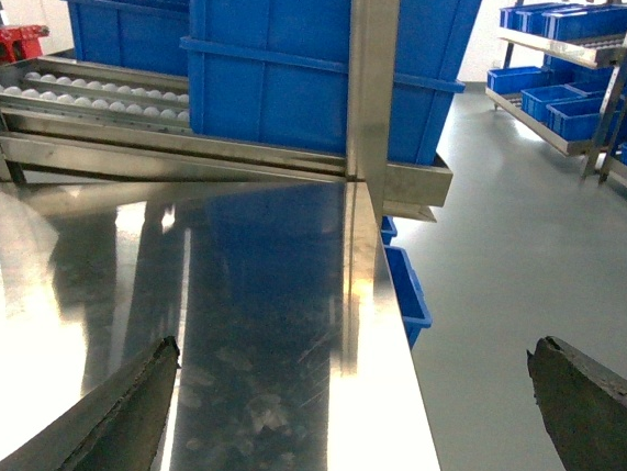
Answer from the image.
Query: Which of point (90, 250) or point (57, 123) is the shorter distance from the camera?
Result: Point (90, 250).
Query: Pick the farther one: point (368, 150) or point (300, 394).
Result: Point (368, 150).
Query: Which is farther away in this picture, point (233, 403) or point (154, 89)?
Result: Point (154, 89).
Query: Depth of point (107, 90) from the viewer?
Result: Around 1.067 metres.
Query: how far apart point (368, 150) and point (57, 123)
Result: Around 0.535 metres.
